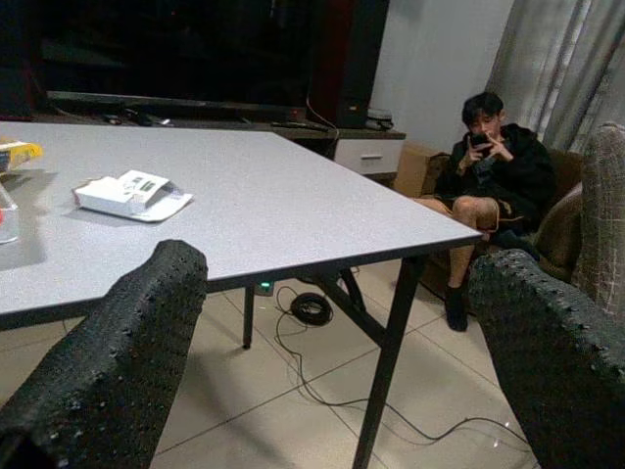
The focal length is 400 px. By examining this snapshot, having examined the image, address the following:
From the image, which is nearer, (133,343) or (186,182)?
(133,343)

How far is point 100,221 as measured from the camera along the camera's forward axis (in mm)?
435

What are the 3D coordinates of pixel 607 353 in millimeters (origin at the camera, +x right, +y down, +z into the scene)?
(46, 19, 62)

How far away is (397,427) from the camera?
3.550ft

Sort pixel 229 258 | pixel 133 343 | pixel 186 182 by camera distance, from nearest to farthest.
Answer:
pixel 133 343, pixel 229 258, pixel 186 182

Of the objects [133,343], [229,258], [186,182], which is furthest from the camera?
[186,182]

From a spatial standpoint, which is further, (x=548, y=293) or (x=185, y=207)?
(x=185, y=207)

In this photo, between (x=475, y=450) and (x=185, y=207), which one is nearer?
(x=185, y=207)

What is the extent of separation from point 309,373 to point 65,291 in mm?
978

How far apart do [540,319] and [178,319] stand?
0.07 meters

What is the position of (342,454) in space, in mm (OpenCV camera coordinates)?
(73, 544, 981)

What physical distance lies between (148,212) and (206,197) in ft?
0.33

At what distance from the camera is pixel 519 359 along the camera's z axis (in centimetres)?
8.2

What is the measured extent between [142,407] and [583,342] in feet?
0.25

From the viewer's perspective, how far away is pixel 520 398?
82mm

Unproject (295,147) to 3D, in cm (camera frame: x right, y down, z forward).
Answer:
(-4.0, -20.1, 90.8)

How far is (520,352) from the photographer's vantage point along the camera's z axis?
8.1 centimetres

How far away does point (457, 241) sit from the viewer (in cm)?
56.0

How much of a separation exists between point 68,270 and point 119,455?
1.107ft

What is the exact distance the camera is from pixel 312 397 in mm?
1127

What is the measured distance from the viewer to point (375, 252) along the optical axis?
0.48m

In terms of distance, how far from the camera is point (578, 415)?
0.219ft
